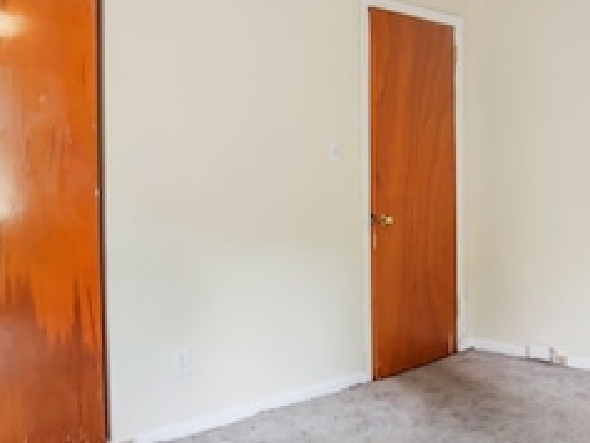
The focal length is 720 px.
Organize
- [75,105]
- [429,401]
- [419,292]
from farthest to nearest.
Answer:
1. [419,292]
2. [429,401]
3. [75,105]

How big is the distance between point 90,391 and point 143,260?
58 centimetres

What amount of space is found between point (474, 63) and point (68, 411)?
3134 millimetres

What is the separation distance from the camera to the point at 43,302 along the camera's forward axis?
3.15 meters

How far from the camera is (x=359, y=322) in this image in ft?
13.7

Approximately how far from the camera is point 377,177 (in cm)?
422

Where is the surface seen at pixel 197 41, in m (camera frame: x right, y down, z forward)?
(-0.43, -0.85, 3.46)

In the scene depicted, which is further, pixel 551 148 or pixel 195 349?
pixel 551 148

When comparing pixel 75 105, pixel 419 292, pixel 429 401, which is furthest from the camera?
pixel 419 292

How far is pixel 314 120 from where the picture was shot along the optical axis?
3.93 meters

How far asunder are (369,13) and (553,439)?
8.29 ft

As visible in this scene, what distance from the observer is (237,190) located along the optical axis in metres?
3.64

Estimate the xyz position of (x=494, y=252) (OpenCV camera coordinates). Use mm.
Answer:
(1333, 207, 4613)

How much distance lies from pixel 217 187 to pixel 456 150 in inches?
71.3

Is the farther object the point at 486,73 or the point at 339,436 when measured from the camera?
the point at 486,73

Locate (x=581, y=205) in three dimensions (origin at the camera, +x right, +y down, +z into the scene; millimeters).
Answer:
(1740, -95, 4104)

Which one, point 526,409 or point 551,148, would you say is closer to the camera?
point 526,409

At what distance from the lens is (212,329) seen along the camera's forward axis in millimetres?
3580

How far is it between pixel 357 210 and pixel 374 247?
0.26 m

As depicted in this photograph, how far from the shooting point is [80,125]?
319cm

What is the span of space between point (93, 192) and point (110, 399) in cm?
89

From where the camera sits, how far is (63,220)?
317cm

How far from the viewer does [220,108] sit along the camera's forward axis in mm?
3557
